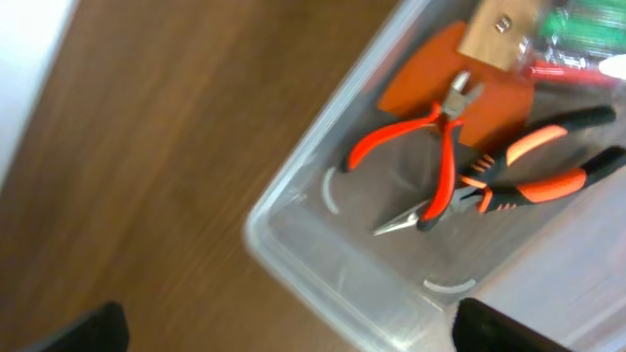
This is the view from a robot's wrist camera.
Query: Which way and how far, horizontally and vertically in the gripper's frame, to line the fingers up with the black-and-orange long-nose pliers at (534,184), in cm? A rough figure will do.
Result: right by 17 centimetres and down by 3 centimetres
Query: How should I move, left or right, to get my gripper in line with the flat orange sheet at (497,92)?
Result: right
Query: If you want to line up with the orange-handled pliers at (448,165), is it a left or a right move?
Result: right
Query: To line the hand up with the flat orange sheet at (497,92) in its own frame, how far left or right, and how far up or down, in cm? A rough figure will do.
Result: right by 14 centimetres and up by 3 centimetres
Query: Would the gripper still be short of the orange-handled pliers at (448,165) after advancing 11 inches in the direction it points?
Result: no
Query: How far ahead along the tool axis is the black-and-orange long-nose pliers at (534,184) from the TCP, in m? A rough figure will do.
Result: about 0.15 metres
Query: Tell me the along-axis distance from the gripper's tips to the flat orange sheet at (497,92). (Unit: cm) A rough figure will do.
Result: about 18 centimetres
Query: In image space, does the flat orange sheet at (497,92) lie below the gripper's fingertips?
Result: no
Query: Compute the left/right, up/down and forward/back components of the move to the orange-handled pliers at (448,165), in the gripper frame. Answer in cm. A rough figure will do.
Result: right by 11 centimetres, down by 2 centimetres and forward by 17 centimetres
